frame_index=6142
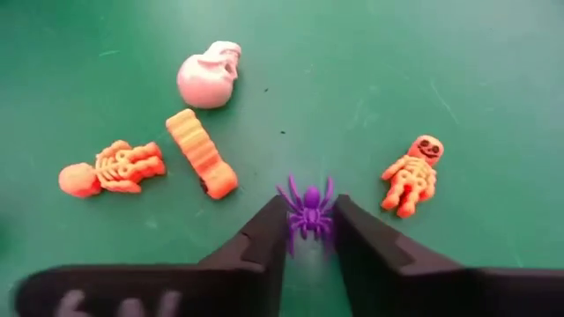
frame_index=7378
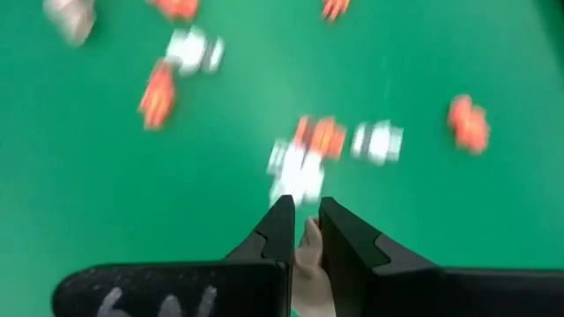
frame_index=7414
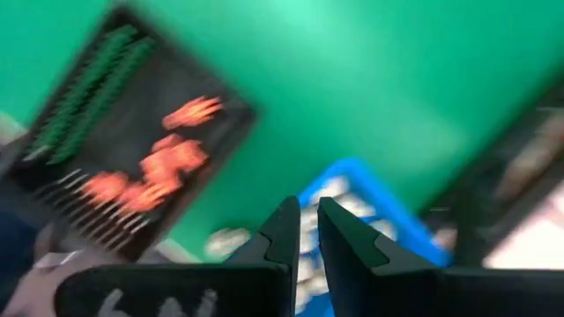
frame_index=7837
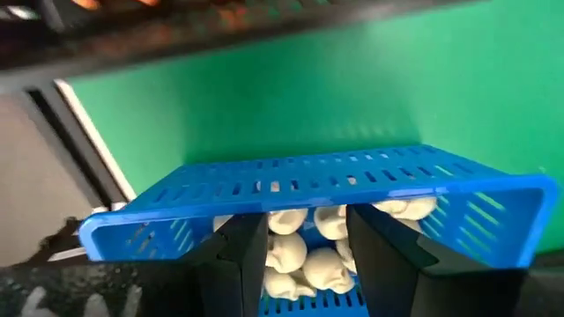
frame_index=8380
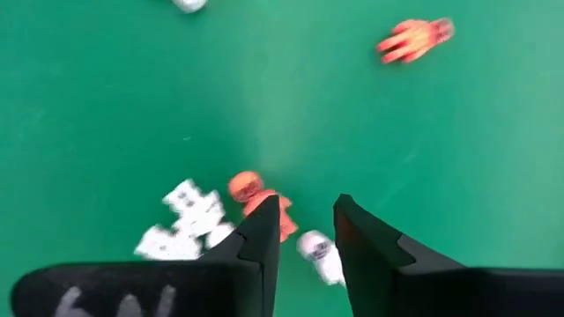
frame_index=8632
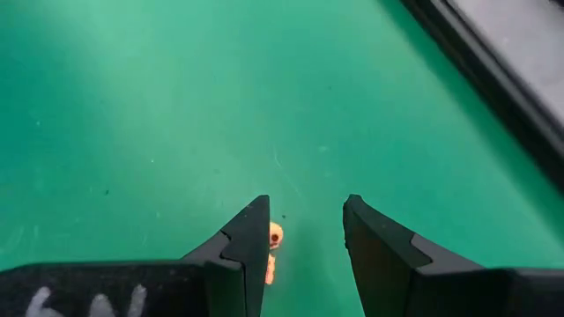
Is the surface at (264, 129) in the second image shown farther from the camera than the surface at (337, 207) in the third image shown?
Yes.

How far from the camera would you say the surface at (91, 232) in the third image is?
Approximately 21.4 cm.

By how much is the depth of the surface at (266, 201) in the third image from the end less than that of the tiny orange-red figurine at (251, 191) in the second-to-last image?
4.8 cm.

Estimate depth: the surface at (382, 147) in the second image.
Approximately 22.7 cm.

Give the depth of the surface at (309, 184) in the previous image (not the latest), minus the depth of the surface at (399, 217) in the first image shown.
3.8 cm.

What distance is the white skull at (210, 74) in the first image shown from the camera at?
Approximately 11.4 cm.

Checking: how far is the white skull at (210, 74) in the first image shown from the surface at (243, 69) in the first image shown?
Approximately 2.1 cm.

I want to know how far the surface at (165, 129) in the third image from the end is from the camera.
Approximately 13.5 cm.

